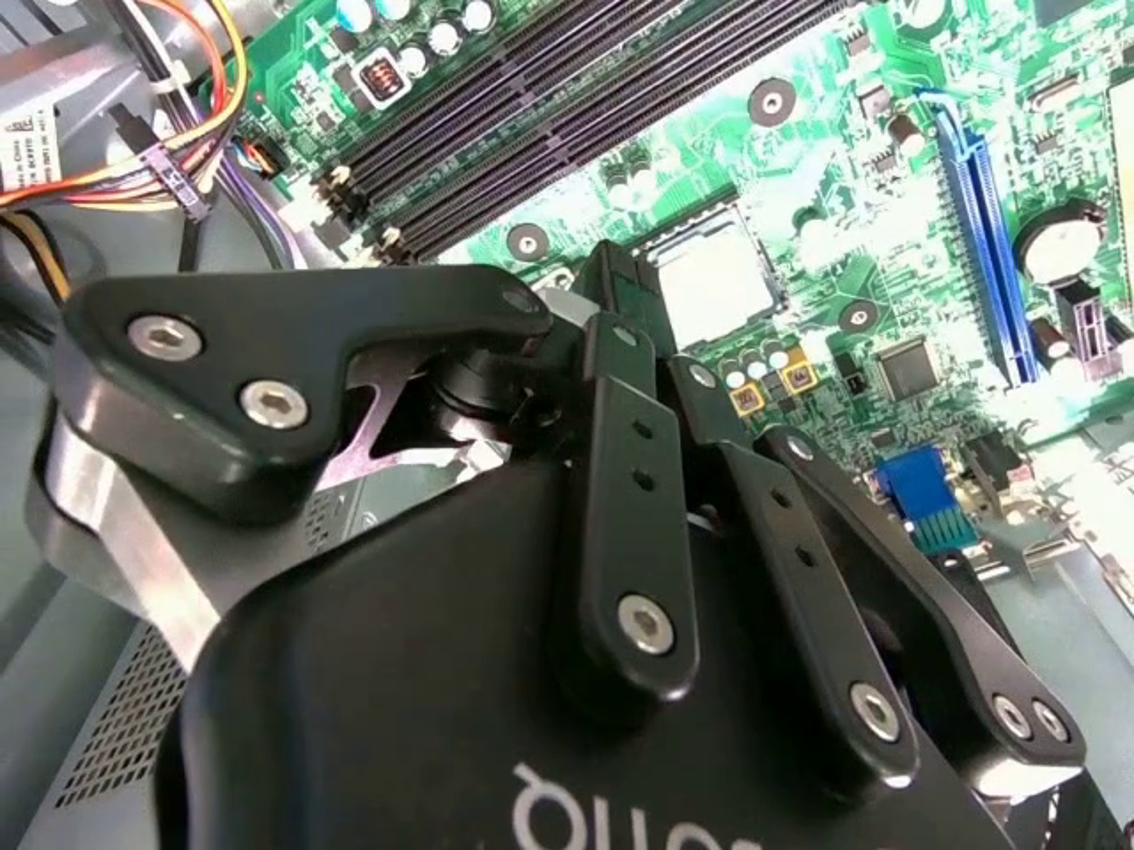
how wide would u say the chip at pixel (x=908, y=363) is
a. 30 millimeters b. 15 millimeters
b

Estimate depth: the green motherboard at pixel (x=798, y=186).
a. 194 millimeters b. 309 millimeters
a

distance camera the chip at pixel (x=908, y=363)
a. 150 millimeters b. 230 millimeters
b

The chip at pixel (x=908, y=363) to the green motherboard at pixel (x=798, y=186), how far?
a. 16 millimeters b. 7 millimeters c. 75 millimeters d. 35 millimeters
c

